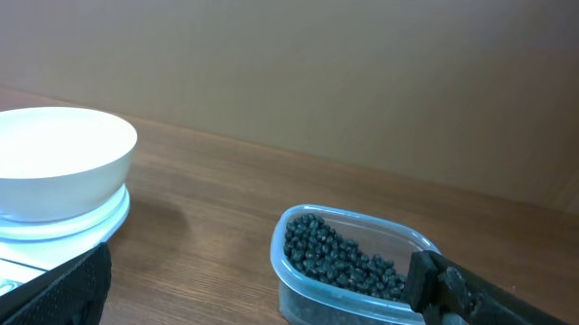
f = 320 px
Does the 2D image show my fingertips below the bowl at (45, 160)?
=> Yes.
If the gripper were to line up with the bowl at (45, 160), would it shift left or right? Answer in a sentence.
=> To center on the bowl at (45, 160), the arm must translate left.
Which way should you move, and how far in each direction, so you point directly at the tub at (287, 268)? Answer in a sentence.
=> The gripper is lined up with the tub at (287, 268) once it moves 18 millimeters to the right and 120 millimeters down.
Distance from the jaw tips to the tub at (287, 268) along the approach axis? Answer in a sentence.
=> Along the gripper's pointing direction, the tub at (287, 268) lies ahead of the fingertips by 118 millimeters.
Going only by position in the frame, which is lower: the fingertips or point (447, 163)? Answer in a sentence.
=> In the frame, the fingertips appear lower than point (447, 163).
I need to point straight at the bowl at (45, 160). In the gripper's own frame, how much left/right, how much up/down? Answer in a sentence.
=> The in-plane displacement from the gripper axis to the bowl at (45, 160) amounts to 265 millimeters to the left and 96 millimeters down.
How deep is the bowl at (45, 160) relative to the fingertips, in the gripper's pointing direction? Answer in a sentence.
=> The gripper's remaining advance to be level with the bowl at (45, 160) is 262 millimeters.
